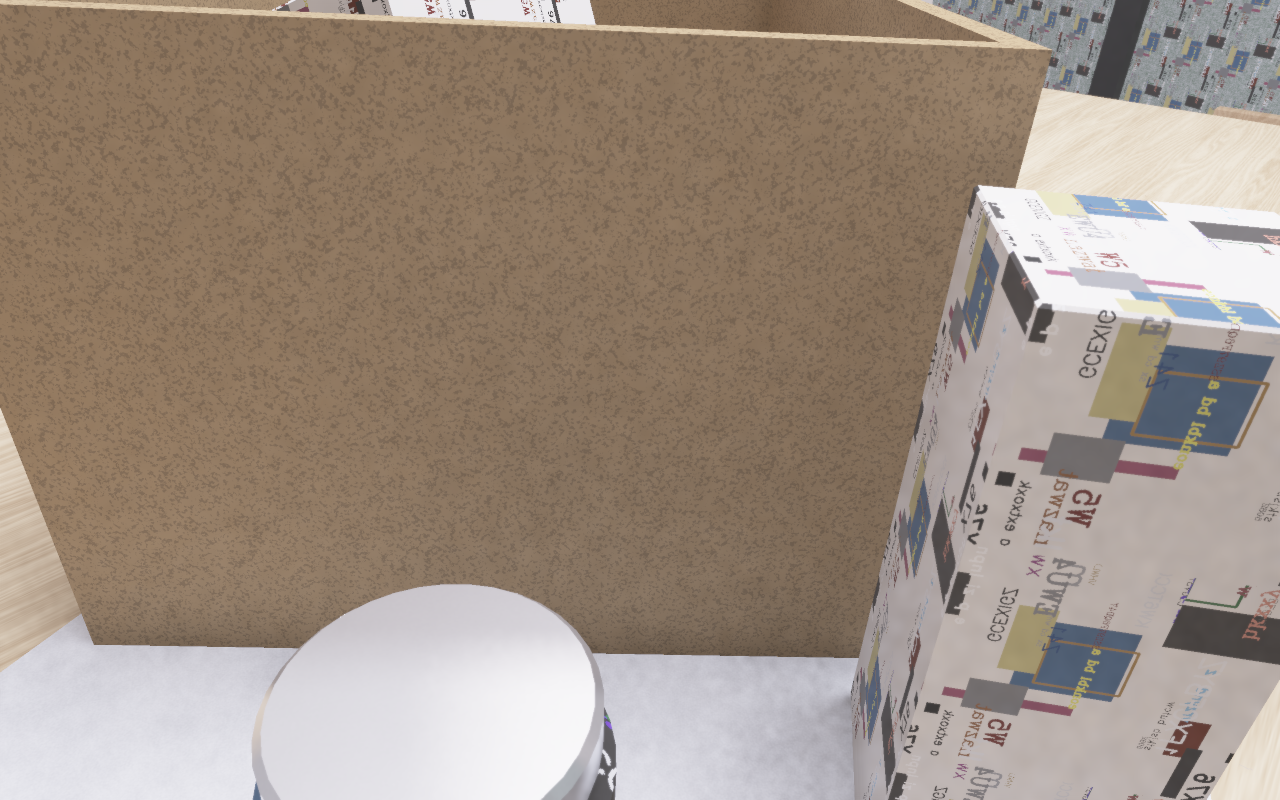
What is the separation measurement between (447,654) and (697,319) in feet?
0.40

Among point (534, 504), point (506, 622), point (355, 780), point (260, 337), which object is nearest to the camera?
point (355, 780)

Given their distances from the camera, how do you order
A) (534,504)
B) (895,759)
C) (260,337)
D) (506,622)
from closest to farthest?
(506,622) → (895,759) → (260,337) → (534,504)

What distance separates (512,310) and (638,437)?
0.06 meters

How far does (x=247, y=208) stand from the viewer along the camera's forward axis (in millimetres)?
237

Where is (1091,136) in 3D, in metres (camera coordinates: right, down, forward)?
(0.586, -0.342, 1.118)

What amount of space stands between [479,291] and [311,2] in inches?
4.98

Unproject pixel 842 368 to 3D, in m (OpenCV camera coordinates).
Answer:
(0.063, -0.010, 0.266)

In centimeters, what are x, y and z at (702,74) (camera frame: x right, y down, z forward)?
(1.6, -8.4, 22.1)

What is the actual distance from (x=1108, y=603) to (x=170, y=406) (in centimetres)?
26.5

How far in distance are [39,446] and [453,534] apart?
0.438 feet

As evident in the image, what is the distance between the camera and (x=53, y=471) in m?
0.28

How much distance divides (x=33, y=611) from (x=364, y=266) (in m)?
0.22

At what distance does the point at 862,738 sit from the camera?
279mm

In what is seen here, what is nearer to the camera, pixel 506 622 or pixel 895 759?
pixel 506 622

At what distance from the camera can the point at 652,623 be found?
0.32 meters

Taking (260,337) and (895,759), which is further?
(260,337)

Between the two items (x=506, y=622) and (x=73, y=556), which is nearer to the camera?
(x=506, y=622)

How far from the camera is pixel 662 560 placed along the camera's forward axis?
0.30m

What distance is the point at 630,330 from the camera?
10.16 inches

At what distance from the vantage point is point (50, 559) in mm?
360

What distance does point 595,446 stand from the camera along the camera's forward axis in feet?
0.92

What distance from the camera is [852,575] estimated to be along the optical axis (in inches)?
12.19
